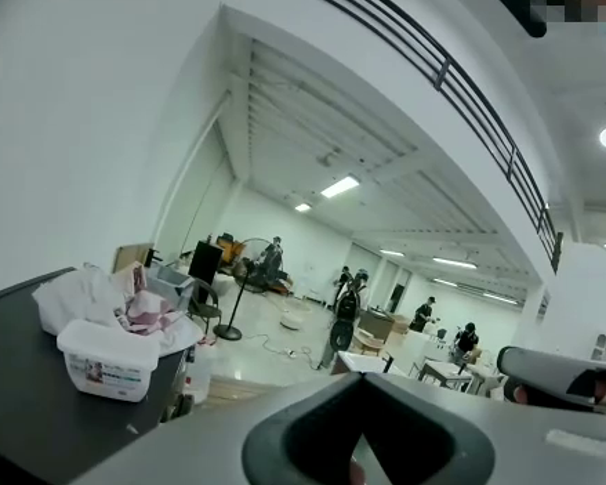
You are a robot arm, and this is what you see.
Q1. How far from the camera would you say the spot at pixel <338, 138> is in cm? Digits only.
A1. 243

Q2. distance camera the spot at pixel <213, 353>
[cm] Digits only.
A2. 129

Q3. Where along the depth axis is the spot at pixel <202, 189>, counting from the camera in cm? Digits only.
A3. 347

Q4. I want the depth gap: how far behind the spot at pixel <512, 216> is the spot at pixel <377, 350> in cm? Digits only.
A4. 145

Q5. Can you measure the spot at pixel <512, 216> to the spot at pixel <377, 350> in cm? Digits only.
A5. 291

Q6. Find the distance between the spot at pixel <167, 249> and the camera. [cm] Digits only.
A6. 292

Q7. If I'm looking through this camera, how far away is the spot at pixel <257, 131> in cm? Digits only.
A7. 317

